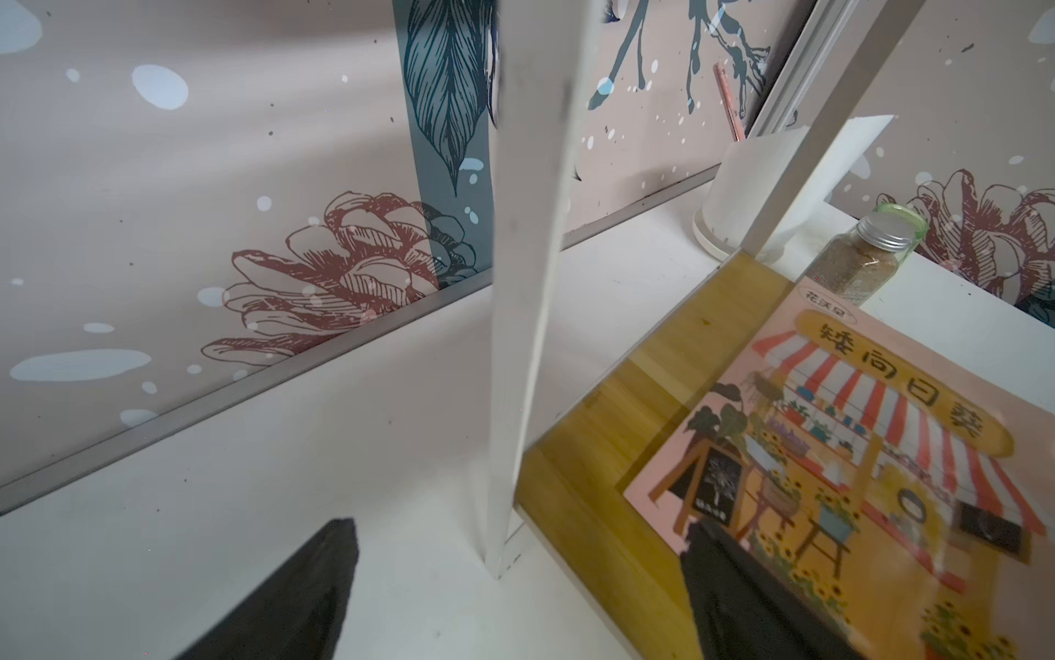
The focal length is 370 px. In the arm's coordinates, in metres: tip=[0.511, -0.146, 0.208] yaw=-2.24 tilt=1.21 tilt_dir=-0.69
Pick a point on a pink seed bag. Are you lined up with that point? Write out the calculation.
Pink seed bag: at (855, 446)
Where the gripper would land if it went straight down: (500, 623)
Offset right in the image ≈ 0.138 m
Offset up in the image ≈ 0.039 m
Image right, in the arm's axes = (cos(yaw), sin(yaw)) = (cos(-2.24), sin(-2.24)) = (-0.620, -0.784)
Image up, in the arm's axes = (-sin(yaw), cos(yaw)) = (0.784, -0.620)
Move = offset right * image right + offset up * image up = 0.138 * (-0.620, -0.784) + 0.039 * (0.784, -0.620) = (-0.055, -0.132) m
Goal = tip + move = (0.511, -0.146) + (-0.055, -0.132) = (0.456, -0.278) m
Length of the move = sqrt((-0.055)^2 + (-0.132)^2) = 0.143 m
Lined up (within 0.02 m)? 0.143 >= 0.02, so no
